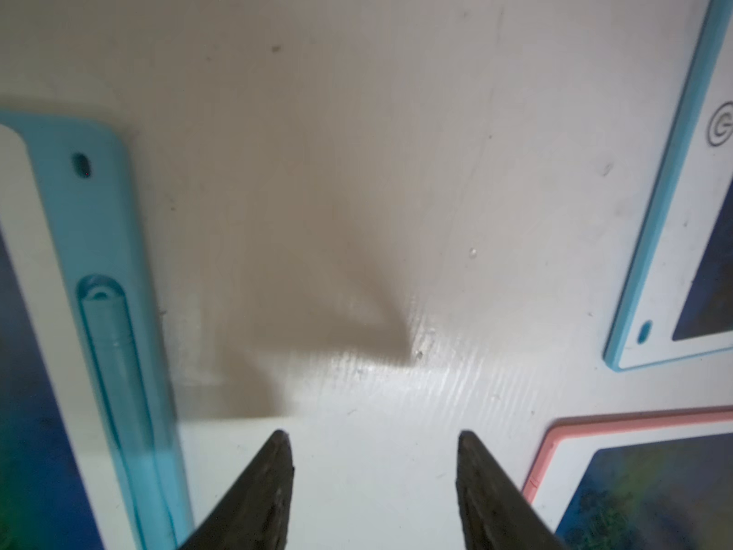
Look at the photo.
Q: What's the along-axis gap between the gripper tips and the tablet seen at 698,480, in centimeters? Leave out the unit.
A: 6.0
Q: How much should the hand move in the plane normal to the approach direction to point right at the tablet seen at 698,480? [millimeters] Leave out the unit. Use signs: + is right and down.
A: [214, 117]
